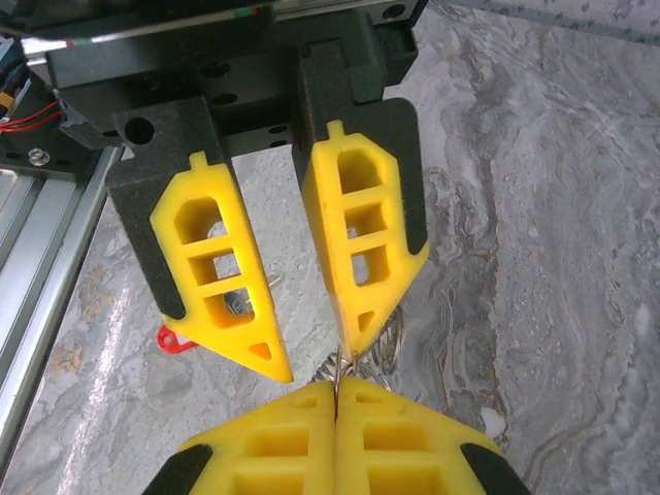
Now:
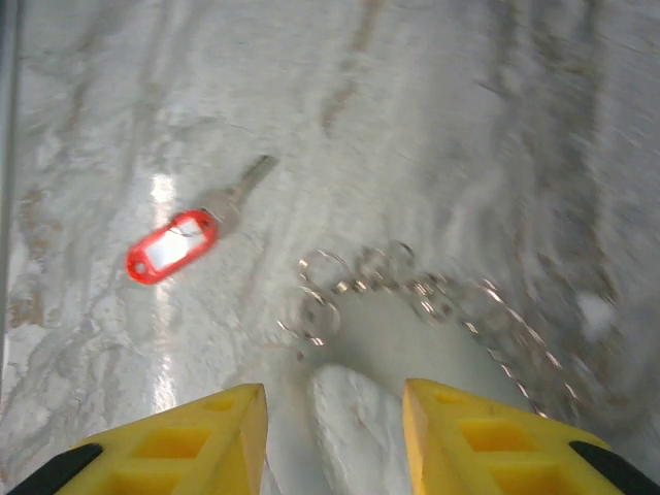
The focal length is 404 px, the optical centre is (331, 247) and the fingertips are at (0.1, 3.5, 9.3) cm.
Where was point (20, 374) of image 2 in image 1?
[46, 411]
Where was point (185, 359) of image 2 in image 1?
[187, 417]
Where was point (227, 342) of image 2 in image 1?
[223, 408]
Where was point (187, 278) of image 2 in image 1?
[201, 354]
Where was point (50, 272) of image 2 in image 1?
[94, 332]
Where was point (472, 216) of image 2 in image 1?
[413, 341]
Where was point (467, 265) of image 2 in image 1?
[408, 377]
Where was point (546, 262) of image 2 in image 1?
[459, 379]
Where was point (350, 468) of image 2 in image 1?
out of view
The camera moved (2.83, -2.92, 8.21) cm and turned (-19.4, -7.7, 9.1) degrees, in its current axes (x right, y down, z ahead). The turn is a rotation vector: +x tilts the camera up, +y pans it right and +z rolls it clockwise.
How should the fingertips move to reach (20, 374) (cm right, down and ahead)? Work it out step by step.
Same point in image 1: (46, 411)
Lens distortion: small
Without the rotation = (46, 411) rotated by (19.4, 7.7, -9.1) degrees = (154, 292)
Shift in x = 154 - 20 = 134 px
Pixels from centre = 154 - 331 = -177 px
Depth = (focal length * move right - pixels from centre * move ahead) / shift = (404 * 2.83 - (-177) * 8.21) / 134 = (1143.32 - (-1453.17)) / 134 = 2596.49 / 134 = 19.4 cm
Right of the camera ≈ -15.2 cm
Down from the camera ≈ 6.1 cm
Offset = (right, down, depth) - fingertips = (-15.2, 6.1, 19.4) - (0.1, 3.5, 9.3) = (-15.3, 2.6, 10.1) cm
If I closed now, would that point be between the fingertips? no
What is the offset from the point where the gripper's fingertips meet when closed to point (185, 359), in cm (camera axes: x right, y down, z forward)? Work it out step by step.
Same point in image 1: (187, 417)
Lens distortion: small
Without the rotation = (187, 417) rotated by (19.4, 7.7, -9.1) degrees = (270, 282)
Shift in x = 270 - 185 = 85 px
Pixels from centre = 270 - 331 = -61 px
Depth = (focal length * move right - pixels from centre * move ahead) / shift = (404 * 2.83 - (-61) * 8.21) / 85 = (1143.32 - (-500.81)) / 85 = 1644.13 / 85 = 19.3 cm
Right of the camera = (x - centre x) * depth / focal length = (185 - 331) * 19.3 / 404 = -7.0 cm
Down from the camera = (y - centre y) * depth / focal length = (359 - 247) * 19.3 / 404 = 5.4 cm
Offset = (right, down, depth) - fingertips = (-7.0, 5.4, 19.3) - (0.1, 3.5, 9.3) = (-7.1, 1.9, 10.0) cm
If I closed now, would that point be between the fingertips? no
